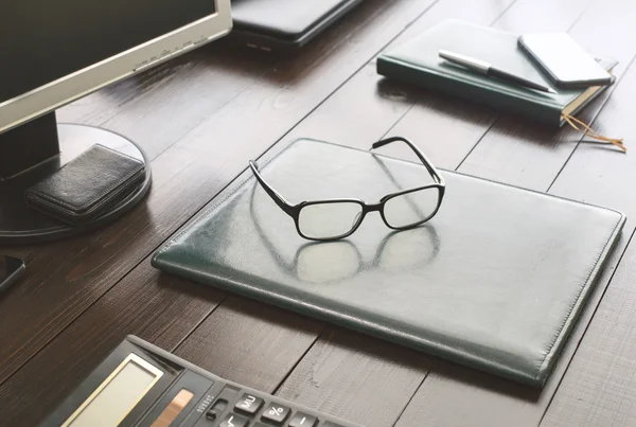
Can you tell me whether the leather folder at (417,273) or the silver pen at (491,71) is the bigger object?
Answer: leather folder
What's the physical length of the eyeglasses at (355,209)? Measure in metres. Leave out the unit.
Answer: 0.14
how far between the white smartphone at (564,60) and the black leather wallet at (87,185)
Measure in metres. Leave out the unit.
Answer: 0.52
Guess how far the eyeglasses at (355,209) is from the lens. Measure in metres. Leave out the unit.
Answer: 1.21
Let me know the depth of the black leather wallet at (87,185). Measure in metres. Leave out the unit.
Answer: 1.24
